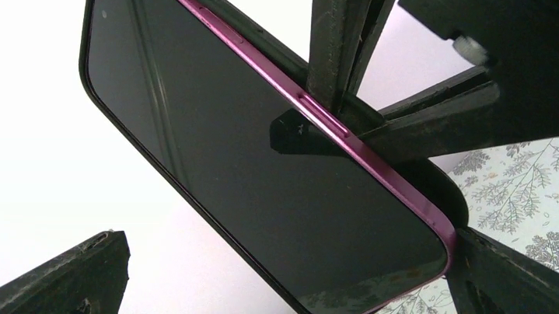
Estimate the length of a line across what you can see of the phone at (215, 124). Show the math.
True span ≈ 15.1 cm
Edges: (86, 10), (404, 292)
Span in pixels = √((404 - 86)² + (292 - 10)²) = 425 px
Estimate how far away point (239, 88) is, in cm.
10.2
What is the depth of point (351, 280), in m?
0.109
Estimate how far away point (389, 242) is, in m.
0.094
